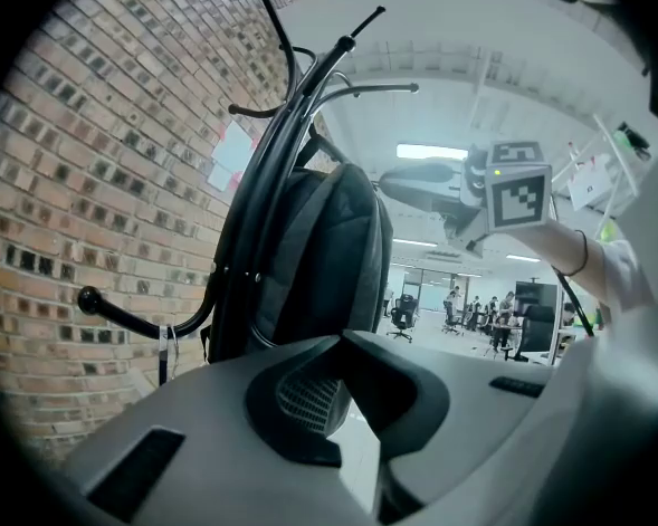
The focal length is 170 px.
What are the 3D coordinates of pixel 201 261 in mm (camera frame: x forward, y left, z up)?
(614, 528, -1)

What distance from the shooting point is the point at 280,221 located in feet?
0.676

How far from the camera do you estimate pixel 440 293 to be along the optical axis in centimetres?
413.7

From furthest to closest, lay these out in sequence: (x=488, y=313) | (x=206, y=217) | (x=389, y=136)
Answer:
(x=488, y=313)
(x=389, y=136)
(x=206, y=217)

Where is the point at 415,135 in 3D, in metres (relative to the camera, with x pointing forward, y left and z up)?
(1.642, -1.072, 1.603)

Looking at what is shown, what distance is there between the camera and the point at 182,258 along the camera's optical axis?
0.536 meters

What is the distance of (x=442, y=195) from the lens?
15.1cm

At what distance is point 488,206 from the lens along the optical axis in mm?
122

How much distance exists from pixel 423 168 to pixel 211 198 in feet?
2.465

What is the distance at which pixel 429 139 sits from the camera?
1614 millimetres

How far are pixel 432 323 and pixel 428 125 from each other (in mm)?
4963

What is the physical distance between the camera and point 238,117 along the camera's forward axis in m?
0.572

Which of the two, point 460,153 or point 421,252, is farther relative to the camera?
point 421,252

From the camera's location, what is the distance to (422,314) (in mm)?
4570

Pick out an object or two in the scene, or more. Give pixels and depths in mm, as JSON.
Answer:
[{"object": "backpack", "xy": [313, 260], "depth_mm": 187}]

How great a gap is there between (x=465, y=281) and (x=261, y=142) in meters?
5.507

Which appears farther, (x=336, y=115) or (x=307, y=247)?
(x=336, y=115)

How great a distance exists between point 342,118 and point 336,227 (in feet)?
7.247
